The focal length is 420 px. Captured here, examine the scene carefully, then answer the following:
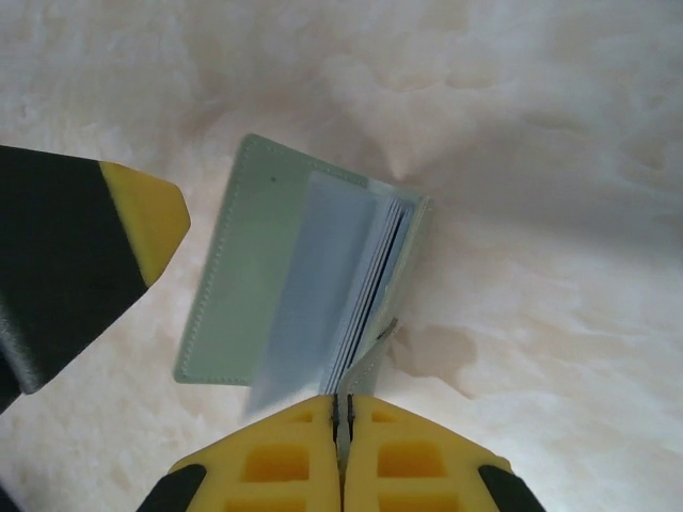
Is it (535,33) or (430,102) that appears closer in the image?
(535,33)

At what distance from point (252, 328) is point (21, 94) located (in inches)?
14.04

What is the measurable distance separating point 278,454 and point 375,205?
13.9 centimetres

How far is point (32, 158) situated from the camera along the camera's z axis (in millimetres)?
95

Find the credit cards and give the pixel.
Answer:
(374, 282)

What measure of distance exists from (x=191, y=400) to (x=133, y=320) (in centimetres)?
7.4

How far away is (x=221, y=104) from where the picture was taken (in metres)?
0.247

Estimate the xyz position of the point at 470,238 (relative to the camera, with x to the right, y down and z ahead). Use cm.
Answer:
(5.4, -0.9, 17.5)

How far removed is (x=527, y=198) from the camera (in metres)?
0.164

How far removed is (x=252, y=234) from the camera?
164 millimetres

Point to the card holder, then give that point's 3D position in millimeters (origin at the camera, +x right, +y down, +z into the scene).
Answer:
(251, 272), at (-36, 5, 169)

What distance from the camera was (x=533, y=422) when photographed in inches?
6.43

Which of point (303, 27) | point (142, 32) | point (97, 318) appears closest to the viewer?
point (97, 318)

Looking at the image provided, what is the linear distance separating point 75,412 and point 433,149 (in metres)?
0.333

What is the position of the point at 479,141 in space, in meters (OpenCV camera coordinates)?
(0.057, -0.049, 0.173)

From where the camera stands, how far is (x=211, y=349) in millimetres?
169

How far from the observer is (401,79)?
0.190 m

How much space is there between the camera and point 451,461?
64 mm

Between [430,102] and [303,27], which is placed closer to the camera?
[430,102]
